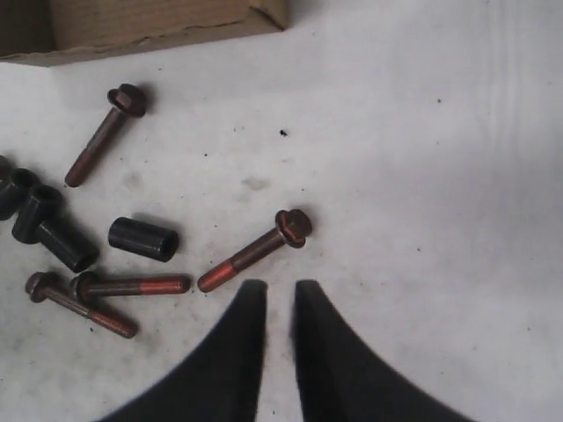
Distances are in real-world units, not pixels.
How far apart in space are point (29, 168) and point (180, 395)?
0.256 meters

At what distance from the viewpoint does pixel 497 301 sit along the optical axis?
0.194 m

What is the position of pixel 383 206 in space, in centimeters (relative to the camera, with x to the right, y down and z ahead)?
(4.9, 0.7, 20.4)

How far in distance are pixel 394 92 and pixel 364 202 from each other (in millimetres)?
53

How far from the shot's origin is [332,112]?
206 mm

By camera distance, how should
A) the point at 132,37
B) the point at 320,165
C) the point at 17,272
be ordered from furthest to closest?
the point at 17,272, the point at 132,37, the point at 320,165

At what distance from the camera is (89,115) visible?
25.2 cm

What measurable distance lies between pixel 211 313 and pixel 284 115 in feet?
0.391

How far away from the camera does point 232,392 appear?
0.218 ft

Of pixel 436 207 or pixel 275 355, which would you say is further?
pixel 275 355

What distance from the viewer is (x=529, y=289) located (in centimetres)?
18.9

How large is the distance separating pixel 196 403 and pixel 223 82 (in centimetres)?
18.2

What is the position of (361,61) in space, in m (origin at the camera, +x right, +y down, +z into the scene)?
(0.037, -0.060, 0.198)

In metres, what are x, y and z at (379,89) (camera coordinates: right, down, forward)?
(0.045, -0.047, 0.197)

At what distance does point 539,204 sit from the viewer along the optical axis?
0.183 metres

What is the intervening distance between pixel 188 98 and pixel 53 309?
17.2 cm

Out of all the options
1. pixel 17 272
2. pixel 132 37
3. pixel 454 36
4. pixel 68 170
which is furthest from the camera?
pixel 17 272

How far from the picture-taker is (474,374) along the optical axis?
0.663ft

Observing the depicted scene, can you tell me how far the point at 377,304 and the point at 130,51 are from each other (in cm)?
17.8

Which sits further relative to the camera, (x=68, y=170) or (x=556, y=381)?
(x=68, y=170)

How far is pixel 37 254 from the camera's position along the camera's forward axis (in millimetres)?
282

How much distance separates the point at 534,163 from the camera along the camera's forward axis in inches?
7.15

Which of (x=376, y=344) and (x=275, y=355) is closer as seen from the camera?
(x=376, y=344)
